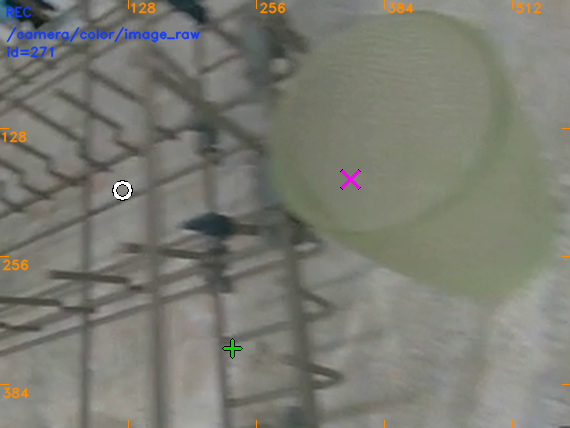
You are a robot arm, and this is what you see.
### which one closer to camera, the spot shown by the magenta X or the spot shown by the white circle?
The spot shown by the magenta X, I think.

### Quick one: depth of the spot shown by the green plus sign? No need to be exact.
It's 372mm away.

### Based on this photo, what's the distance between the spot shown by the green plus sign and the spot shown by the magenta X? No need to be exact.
Roughly 170mm.

